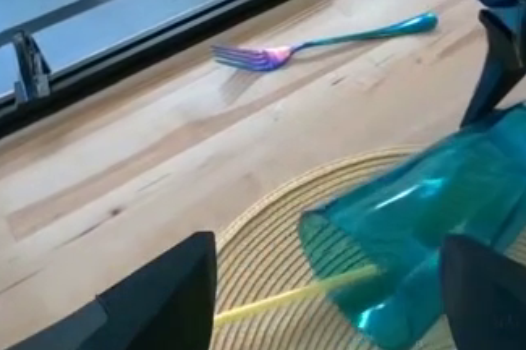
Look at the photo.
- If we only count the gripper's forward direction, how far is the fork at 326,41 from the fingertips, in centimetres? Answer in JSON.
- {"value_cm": 38.2}
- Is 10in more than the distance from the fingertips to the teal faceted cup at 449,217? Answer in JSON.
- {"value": true}
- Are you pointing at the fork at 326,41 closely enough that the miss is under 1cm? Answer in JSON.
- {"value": false}
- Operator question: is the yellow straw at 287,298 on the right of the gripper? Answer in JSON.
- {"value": false}
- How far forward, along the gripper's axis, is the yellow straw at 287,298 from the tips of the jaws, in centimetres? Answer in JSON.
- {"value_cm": 18.7}
